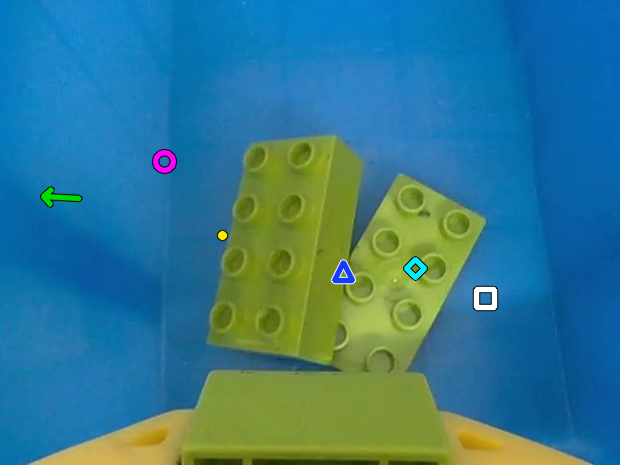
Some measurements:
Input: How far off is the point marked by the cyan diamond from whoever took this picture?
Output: It's 7.1 in away.
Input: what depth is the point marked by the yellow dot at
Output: The depth is 7.7 in.
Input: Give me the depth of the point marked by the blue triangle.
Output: 6.9 in from the camera.
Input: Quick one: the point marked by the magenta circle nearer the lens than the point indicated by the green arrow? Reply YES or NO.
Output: NO
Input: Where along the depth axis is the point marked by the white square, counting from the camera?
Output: The camera is 7.4 in from the point marked by the white square.
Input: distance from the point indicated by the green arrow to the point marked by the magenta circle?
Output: ~3.4 in
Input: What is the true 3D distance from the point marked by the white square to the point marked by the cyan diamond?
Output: 1.0 in or so.
